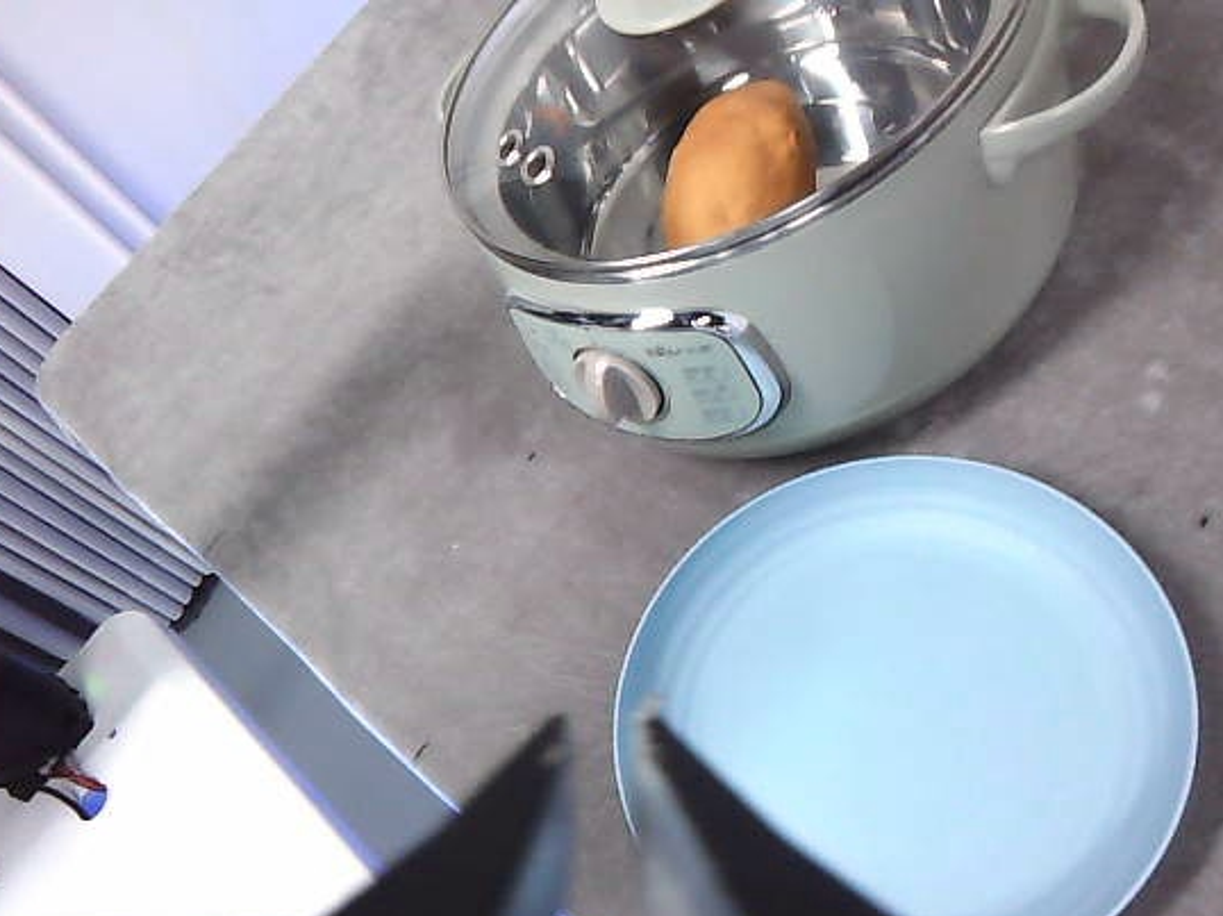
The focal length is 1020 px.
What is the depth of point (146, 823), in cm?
51.7
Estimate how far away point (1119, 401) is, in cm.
40.3
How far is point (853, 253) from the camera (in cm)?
34.8
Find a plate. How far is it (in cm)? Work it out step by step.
Position in the image: (917, 694)
Edge pixels: (656, 593), (1193, 780)
Size in pixels = √((1193 − 656)² + (780 − 593)²) = 569 px
Actual size ≈ 19.9 cm
Depth = focal length × actual size ÷ size in pixels = 1020 × 19.9 ÷ 569 = 35.7 cm
